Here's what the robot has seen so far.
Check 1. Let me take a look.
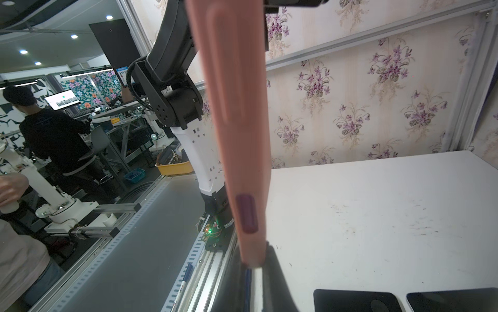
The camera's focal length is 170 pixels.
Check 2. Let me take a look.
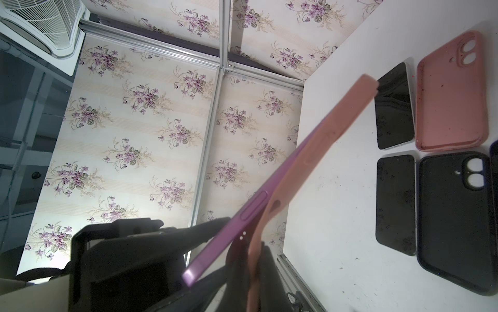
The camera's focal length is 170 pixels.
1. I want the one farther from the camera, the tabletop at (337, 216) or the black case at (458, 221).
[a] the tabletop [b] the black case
[a]
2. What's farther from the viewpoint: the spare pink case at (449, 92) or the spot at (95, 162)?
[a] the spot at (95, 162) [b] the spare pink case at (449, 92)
[a]
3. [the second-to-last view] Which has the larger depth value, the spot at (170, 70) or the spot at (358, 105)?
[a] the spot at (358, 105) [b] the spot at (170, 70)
[a]
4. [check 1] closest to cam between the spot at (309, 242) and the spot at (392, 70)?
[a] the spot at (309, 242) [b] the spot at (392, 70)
[a]
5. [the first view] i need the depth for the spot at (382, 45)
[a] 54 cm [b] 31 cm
[a]
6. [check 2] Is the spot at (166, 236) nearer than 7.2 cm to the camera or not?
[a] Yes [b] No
[b]
